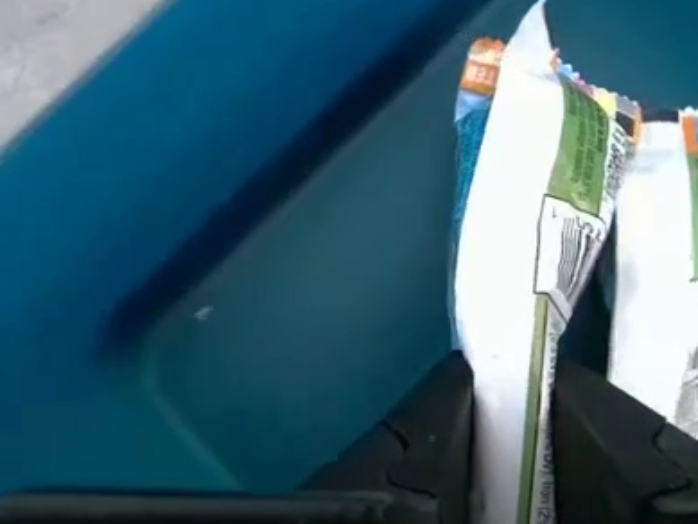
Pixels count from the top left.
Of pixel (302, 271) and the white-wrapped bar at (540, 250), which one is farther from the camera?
Pixel (302, 271) sits farther back.
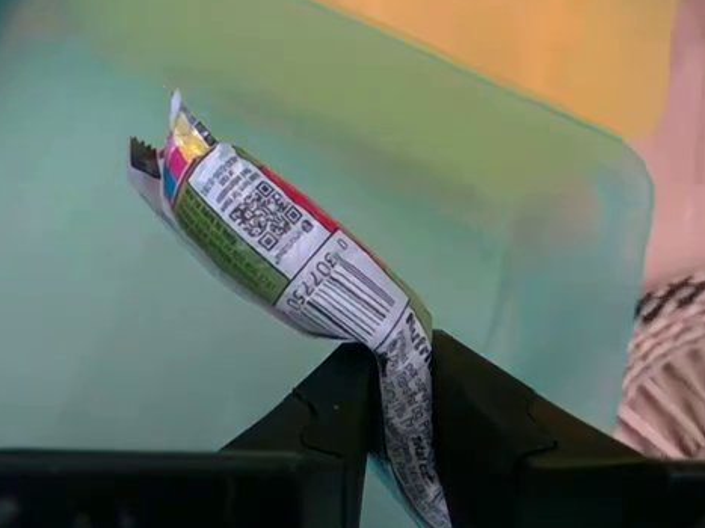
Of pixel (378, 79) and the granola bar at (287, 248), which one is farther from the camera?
Pixel (378, 79) sits farther back.
